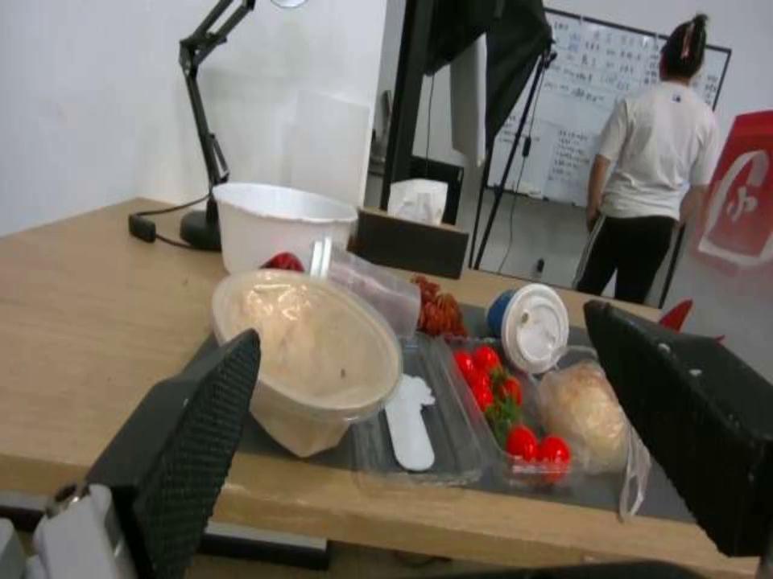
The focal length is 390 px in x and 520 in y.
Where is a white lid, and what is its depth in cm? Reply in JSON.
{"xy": [535, 332], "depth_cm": 47.0}
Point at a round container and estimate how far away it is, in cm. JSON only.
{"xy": [266, 219], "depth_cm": 49.7}
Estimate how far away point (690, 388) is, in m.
0.080
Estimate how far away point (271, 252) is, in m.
0.512
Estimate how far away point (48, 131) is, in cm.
78.1
